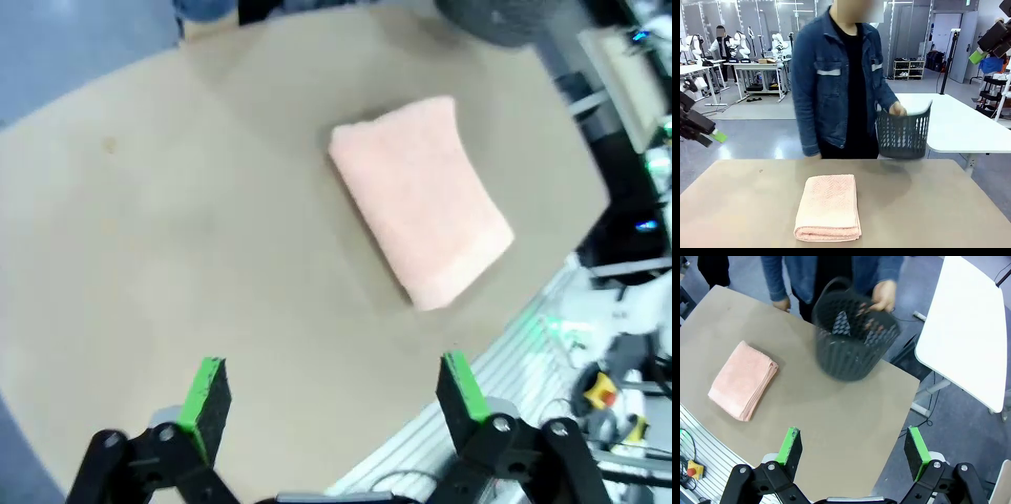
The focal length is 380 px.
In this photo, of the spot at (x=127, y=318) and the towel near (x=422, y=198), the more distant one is the towel near (x=422, y=198).
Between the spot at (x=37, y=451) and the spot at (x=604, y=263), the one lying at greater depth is the spot at (x=604, y=263).
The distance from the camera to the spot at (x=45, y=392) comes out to 31 cm.
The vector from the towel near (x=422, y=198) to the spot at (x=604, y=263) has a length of 221 cm.
